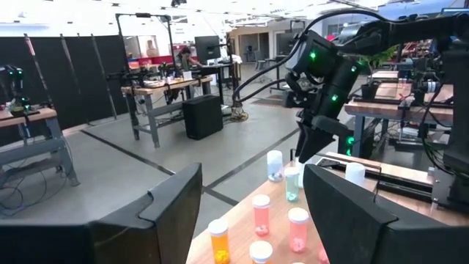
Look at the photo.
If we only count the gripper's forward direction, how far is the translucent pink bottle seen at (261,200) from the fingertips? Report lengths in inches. 8.3 inches
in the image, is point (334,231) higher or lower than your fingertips lower
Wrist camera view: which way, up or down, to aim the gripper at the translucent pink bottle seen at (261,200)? down
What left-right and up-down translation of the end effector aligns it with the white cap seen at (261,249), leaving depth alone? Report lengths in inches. right: 0.7 inches, then down: 6.5 inches
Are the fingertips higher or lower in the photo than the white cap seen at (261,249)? higher
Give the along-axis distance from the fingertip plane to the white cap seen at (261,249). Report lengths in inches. 4.6 inches
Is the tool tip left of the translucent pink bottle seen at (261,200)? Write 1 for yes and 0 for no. 1
